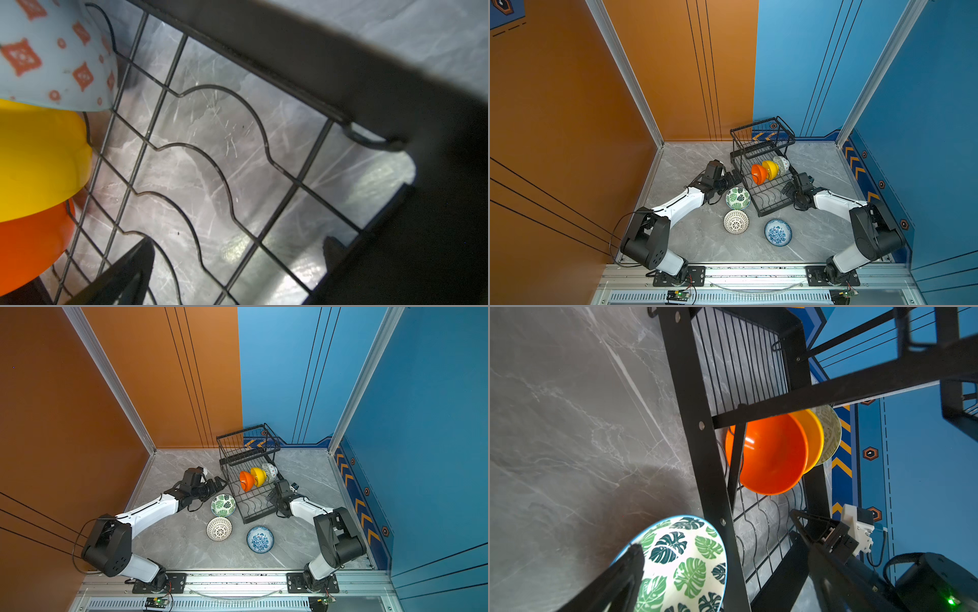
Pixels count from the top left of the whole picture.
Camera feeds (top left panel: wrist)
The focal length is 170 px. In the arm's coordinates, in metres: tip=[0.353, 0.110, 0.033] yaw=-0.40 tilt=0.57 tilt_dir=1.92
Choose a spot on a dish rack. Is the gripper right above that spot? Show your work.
Dish rack: pixel (369, 78)
Going straight down, the gripper lands at: (252, 229)
Offset right in the picture ~ 0.061 m
Offset up in the picture ~ 0.084 m
Picture right, in the arm's axes = (cos(yaw), sin(yaw)) = (cos(-0.40), sin(-0.40)) = (0.921, -0.389)
Picture up, in the arm's axes = (-sin(yaw), cos(yaw)) = (0.389, 0.921)
Move = offset right * picture right + offset up * picture up = 0.061 * (0.921, -0.389) + 0.084 * (0.389, 0.921) = (0.089, 0.054) m
New position = tip + move = (0.353, 0.110) + (0.089, 0.054) = (0.442, 0.164) m
Length of the move = sqrt(0.089**2 + 0.054**2) = 0.104 m
Lined up (within 0.02 m)? 0.104 >= 0.02, so no
